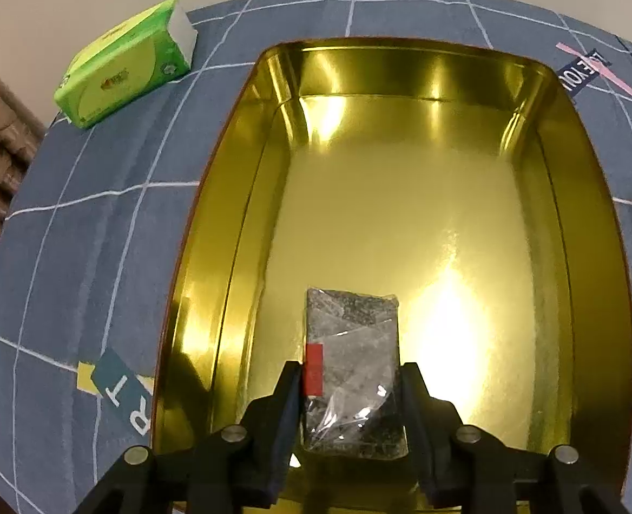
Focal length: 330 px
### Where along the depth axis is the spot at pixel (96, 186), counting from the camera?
around 0.221 meters

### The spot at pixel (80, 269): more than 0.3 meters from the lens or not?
no

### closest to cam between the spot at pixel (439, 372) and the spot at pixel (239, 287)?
the spot at pixel (439, 372)

